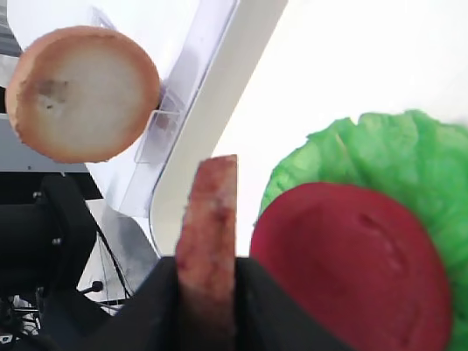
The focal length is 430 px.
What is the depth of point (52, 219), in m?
0.439
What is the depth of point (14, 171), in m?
0.942
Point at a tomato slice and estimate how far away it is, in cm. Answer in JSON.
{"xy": [345, 249], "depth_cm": 16.0}
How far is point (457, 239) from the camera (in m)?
0.139
